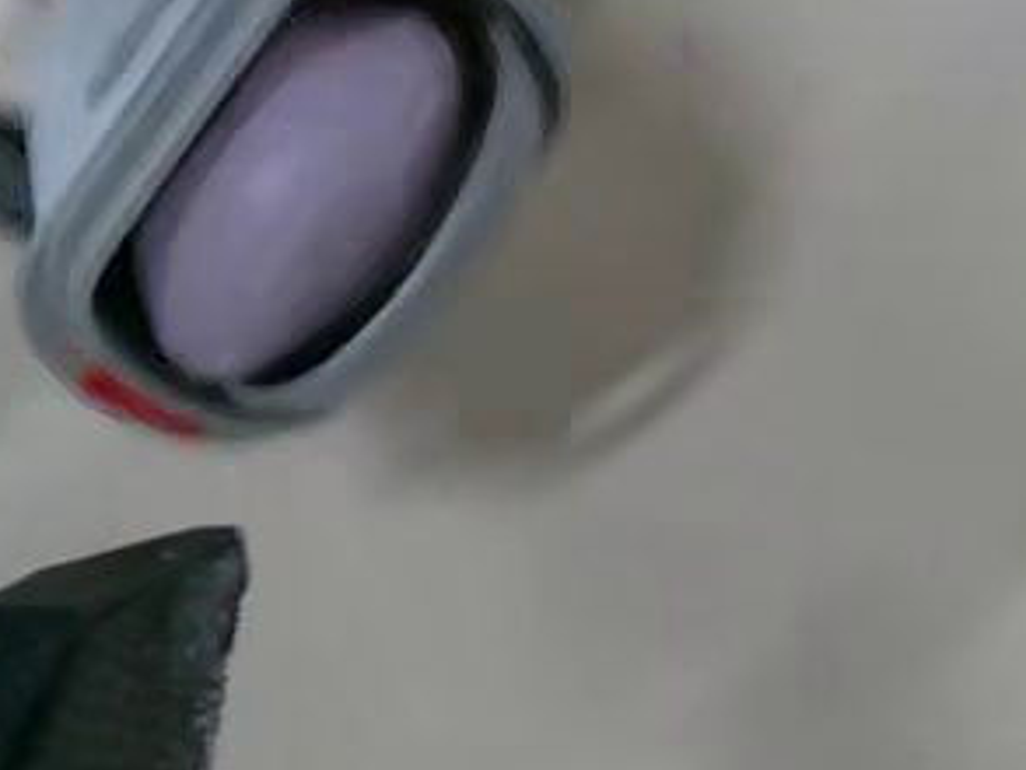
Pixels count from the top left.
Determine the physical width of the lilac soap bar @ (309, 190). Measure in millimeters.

~25 millimeters

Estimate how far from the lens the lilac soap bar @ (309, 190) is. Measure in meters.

~0.146 meters

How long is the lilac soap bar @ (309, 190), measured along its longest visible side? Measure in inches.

~1.9 inches

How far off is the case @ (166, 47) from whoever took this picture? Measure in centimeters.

~14.2 centimeters

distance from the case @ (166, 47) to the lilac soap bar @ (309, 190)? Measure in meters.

~0.021 meters

